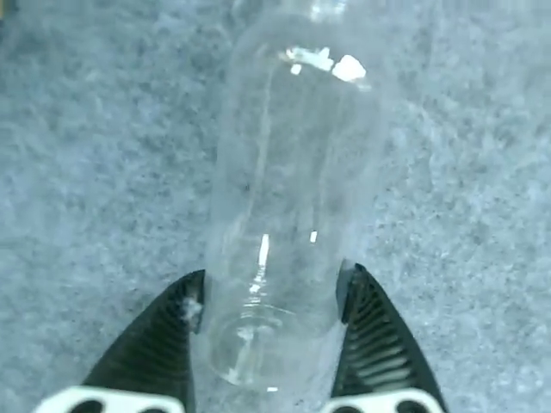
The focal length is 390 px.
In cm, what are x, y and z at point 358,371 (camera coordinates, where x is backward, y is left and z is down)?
(-8.7, -1.6, 3.7)

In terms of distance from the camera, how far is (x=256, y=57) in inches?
4.42

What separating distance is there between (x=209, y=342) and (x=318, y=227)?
54 mm

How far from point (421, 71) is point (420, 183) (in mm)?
35

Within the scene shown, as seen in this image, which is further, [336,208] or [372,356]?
[336,208]

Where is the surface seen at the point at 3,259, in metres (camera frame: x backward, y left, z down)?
(-0.124, 0.090, 0.017)

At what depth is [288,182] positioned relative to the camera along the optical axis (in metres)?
0.12

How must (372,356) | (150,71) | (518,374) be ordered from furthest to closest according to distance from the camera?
(518,374)
(150,71)
(372,356)

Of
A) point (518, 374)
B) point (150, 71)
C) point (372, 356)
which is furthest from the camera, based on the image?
point (518, 374)

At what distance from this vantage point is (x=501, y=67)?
4.65 inches

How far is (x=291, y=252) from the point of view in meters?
0.12

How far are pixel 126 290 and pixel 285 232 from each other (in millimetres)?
57

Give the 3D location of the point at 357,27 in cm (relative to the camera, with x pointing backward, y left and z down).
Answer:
(-11.2, -2.1, -5.2)

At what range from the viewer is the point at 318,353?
13.7 cm

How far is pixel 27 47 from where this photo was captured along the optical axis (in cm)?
10.7

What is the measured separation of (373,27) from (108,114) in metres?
0.08

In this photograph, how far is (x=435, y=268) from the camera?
0.14m

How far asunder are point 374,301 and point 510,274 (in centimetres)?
6.4

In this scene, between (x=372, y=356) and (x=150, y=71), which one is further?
(x=150, y=71)

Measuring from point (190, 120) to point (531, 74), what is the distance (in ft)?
0.34

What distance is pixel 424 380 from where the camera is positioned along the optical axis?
81 mm

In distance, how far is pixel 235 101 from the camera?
0.378 ft
